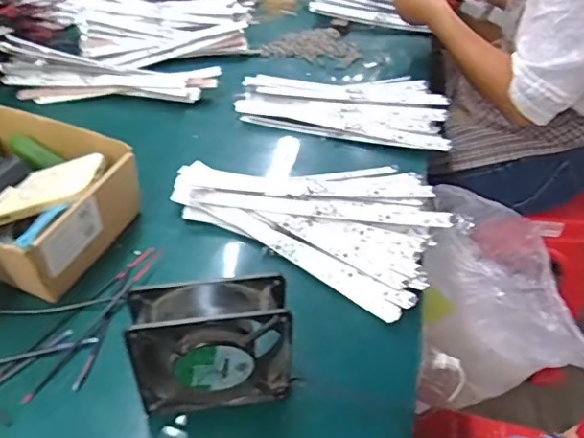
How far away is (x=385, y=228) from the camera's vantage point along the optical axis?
0.593 metres

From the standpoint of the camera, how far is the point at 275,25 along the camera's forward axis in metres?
1.085

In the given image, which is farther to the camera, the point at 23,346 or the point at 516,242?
the point at 516,242

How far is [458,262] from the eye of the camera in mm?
798

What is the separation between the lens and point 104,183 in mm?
549

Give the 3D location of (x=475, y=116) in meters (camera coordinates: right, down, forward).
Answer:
(0.335, -0.188, 0.999)

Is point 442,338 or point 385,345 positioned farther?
point 442,338

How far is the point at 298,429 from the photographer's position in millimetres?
447

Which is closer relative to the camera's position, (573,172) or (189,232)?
(189,232)

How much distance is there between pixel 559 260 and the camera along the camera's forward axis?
1.083 metres

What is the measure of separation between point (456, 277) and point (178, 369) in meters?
0.513

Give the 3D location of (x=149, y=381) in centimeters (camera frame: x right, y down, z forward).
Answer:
(-11.5, 13.1, 43.9)

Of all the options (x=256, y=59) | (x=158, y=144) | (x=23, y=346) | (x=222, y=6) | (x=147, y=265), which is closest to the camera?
(x=23, y=346)

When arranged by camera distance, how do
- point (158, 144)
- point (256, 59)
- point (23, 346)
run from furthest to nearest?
point (256, 59), point (158, 144), point (23, 346)

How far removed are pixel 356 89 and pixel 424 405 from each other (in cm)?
52.2

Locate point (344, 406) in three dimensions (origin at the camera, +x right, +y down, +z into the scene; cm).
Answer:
(4.3, 15.6, 46.0)

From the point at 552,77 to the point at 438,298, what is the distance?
36.7 centimetres

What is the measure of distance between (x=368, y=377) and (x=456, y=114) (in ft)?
2.357

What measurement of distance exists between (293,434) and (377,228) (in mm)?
240

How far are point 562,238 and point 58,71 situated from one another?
3.074 feet

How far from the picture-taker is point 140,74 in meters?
0.830

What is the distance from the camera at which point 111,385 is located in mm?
467

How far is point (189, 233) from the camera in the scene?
1.980ft
